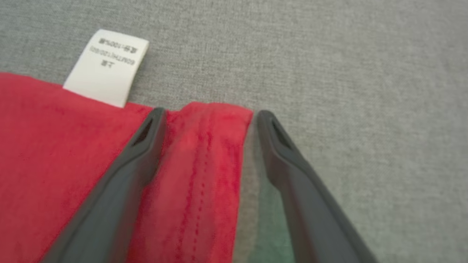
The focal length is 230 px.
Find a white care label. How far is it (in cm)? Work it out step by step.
Pixel: (103, 72)
Opposite edges: (92, 99), (119, 33)
Size in the image = √((119 - 92)² + (99 - 33)²) = 71 px
True size ≈ 3.1 cm
Distance = focal length × true size / size in the image = 230 × 3.1 / 71 = 10.0 cm
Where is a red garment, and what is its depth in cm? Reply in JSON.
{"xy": [16, 144], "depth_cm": 8.7}
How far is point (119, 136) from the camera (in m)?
0.09
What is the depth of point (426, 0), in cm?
14.4
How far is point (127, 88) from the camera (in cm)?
9.4
